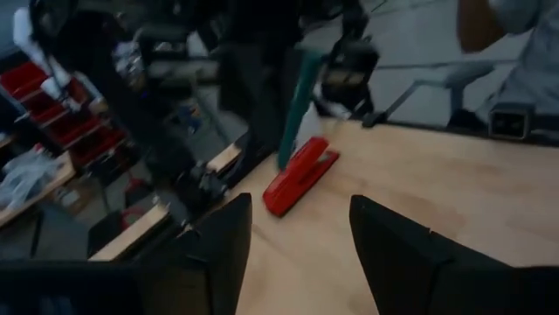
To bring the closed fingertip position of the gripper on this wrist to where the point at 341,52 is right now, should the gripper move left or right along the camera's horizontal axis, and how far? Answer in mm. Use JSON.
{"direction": "right", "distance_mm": 38}

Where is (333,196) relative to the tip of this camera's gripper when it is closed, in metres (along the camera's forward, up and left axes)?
(0.378, -0.043, -0.079)

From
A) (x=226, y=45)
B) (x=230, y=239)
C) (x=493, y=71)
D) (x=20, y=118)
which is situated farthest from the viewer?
(x=20, y=118)

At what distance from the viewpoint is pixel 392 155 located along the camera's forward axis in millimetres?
504

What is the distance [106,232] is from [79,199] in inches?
71.36

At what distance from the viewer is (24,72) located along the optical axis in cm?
304.6

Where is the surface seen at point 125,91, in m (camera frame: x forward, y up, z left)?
(0.467, 0.114, 0.259)

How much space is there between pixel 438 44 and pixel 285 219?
113.64 inches

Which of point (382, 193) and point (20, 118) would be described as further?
point (20, 118)

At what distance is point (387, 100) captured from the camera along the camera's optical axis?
2.327m

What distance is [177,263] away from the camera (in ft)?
0.185

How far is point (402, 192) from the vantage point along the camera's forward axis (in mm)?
431

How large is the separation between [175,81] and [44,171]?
194.7cm

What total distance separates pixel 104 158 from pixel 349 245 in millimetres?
3793

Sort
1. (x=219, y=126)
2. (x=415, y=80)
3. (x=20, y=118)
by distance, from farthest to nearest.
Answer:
(x=20, y=118), (x=219, y=126), (x=415, y=80)

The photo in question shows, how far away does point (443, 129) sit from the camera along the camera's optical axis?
0.499 metres

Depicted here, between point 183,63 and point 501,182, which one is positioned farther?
point 501,182

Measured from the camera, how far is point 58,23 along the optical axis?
360 millimetres

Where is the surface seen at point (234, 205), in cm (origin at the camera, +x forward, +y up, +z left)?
(9.2, -1.5, 1.5)

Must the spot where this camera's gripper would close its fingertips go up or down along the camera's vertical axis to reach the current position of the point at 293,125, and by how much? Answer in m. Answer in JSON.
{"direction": "up", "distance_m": 0.040}

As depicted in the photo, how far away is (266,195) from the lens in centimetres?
50.2

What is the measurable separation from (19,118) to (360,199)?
4.401 m

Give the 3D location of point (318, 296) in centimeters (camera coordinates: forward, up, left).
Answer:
(35.9, -17.3, -4.7)

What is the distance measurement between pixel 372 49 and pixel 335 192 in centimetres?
30.5

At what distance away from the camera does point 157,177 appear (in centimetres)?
53.6

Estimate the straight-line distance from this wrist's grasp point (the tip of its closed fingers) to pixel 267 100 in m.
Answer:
0.099
